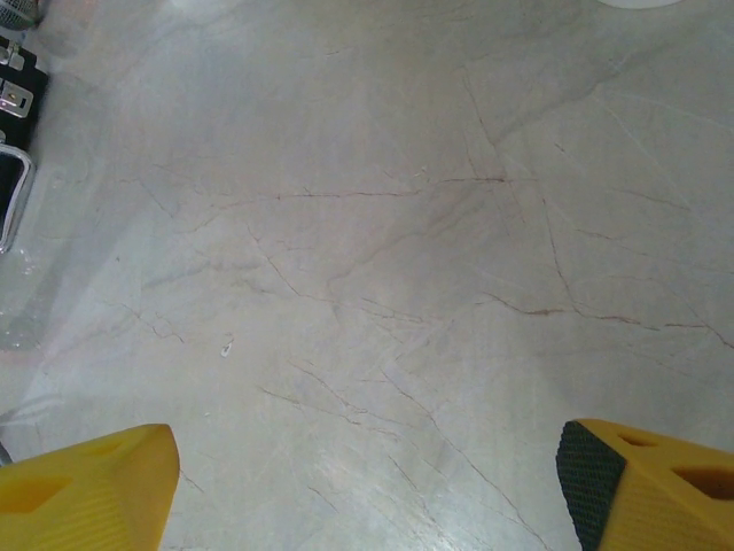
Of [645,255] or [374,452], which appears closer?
[645,255]

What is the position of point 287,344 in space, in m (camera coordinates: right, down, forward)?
(-0.036, 0.032, 0.216)

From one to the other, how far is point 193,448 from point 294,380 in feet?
0.252

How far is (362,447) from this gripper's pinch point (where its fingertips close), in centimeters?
9.7

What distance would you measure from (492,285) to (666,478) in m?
0.106

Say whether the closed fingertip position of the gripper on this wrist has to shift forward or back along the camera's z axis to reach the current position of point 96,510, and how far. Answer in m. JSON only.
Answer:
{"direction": "back", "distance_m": 0.025}

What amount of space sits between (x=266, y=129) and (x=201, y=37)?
0.119 metres

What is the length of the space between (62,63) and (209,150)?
0.975 feet

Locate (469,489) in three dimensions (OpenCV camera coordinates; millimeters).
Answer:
(38, 75, 158)

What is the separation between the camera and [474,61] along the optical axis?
19.1 centimetres

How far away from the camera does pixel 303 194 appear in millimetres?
231

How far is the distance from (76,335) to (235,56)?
0.228 meters

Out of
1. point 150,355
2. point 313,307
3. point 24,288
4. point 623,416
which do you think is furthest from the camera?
point 24,288

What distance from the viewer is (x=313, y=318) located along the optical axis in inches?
8.30

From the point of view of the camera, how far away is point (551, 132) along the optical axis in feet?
0.549

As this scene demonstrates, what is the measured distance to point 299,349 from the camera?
21.1cm

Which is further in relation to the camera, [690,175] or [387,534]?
[387,534]

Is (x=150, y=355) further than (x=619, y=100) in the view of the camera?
Yes

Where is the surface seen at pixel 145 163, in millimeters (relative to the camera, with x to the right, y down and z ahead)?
(-156, -82, 323)

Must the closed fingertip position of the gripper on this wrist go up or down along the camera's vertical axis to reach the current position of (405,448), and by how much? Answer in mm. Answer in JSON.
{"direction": "down", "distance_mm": 31}

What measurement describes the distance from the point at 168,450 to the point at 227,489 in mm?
148

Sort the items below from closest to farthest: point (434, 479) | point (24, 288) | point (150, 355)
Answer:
point (434, 479) → point (150, 355) → point (24, 288)

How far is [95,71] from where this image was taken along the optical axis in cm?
40.3

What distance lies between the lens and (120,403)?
0.919 feet

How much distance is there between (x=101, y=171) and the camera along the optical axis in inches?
14.07

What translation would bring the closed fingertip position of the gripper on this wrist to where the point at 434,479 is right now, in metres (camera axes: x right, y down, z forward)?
(0.025, 0.039, 0.072)

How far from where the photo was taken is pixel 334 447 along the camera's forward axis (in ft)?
0.626
